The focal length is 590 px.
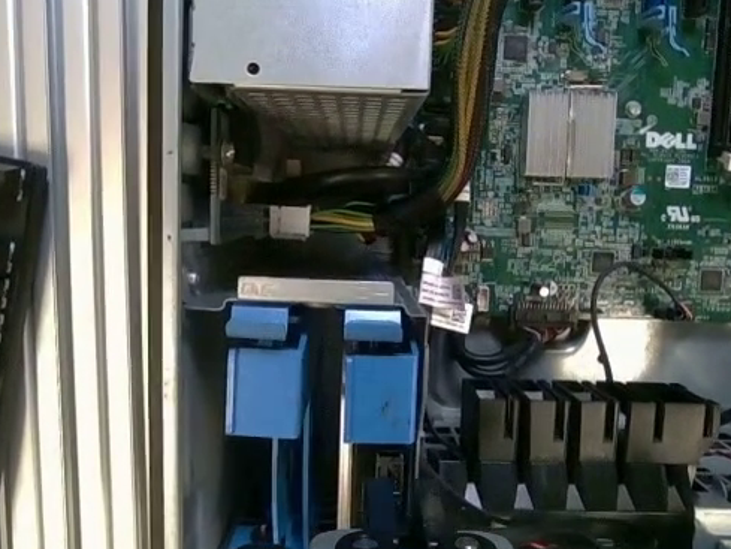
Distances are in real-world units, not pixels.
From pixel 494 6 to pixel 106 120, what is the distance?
0.691 ft

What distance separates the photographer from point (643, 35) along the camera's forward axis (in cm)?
28.8

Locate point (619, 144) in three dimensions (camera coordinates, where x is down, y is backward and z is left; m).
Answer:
(-0.065, -0.294, -0.127)

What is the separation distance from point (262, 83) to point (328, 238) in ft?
0.301

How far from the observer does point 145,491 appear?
13.26 inches

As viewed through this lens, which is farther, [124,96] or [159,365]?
[124,96]

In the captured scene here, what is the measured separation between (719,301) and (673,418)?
0.102 metres

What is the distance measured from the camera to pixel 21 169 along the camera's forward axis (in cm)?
28.6

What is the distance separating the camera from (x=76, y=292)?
320 mm

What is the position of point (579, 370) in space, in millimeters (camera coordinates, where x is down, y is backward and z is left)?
(51, -314, -113)

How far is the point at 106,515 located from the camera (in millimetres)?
336

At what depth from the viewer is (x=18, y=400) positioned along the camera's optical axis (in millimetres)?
325

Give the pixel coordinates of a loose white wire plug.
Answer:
[287,223]

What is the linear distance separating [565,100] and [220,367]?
20.7 cm

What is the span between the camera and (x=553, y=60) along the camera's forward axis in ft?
0.947

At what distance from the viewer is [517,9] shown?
11.25 inches

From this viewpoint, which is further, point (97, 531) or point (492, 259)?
point (97, 531)
